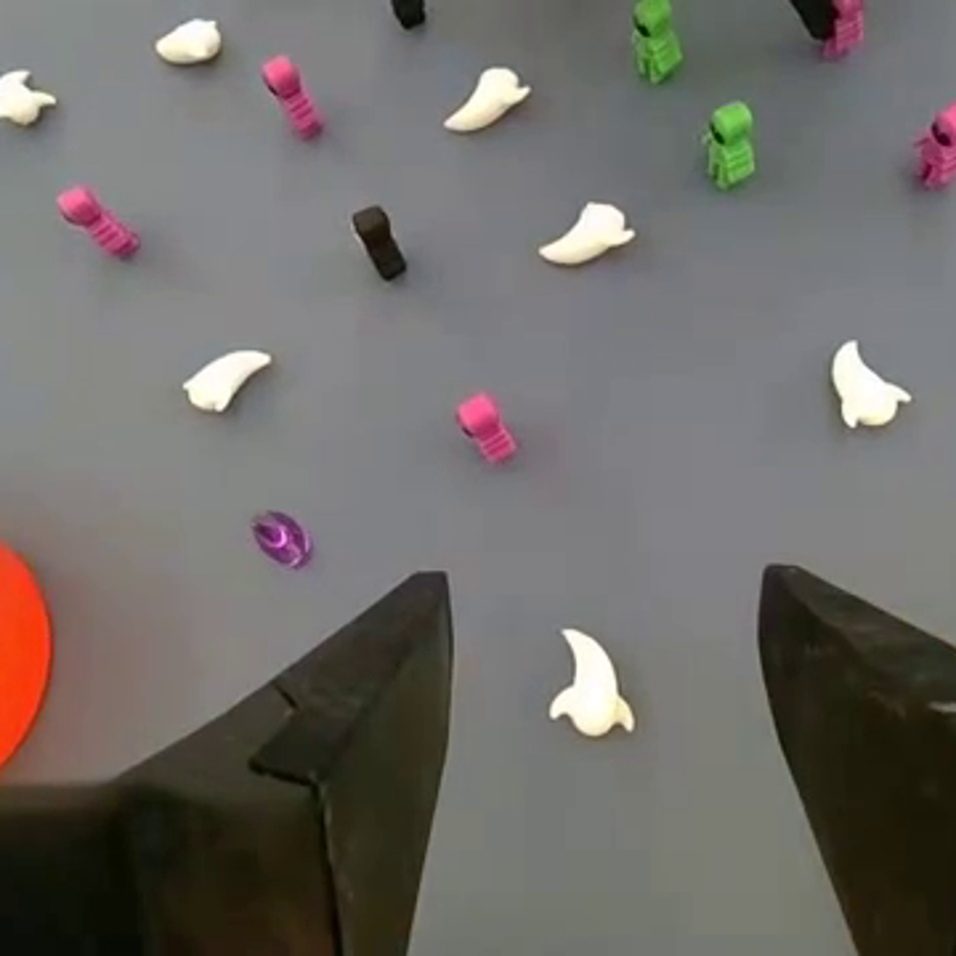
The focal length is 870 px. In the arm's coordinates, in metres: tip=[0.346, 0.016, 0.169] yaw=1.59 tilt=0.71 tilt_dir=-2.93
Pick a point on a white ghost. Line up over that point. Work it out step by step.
White ghost: pixel (590, 689)
Going straight down, the gripper lands at: (644, 718)
Error right in the image ≈ -0.016 m
Error up in the image ≈ 0.008 m
Image right, in the arm's axes = (cos(yaw), sin(yaw)) = (cos(1.59), sin(1.59)) = (-0.019, 1.000)
Image up, in the arm's axes = (-sin(yaw), cos(yaw)) = (-1.000, -0.019)
Move = error right · image right + error up · image up = -0.016 · (-0.019, 1.000) + 0.008 · (-1.000, -0.019) = (-0.008, -0.016) m
Target = tip + move = (0.346, 0.016) + (-0.008, -0.016) = (0.338, 0.000) m
Distance to move = √((-0.008)² + (-0.016)²) = 0.018 m
Lined up before moving (within 0.02 m)? 0.018 < 0.02, so yes
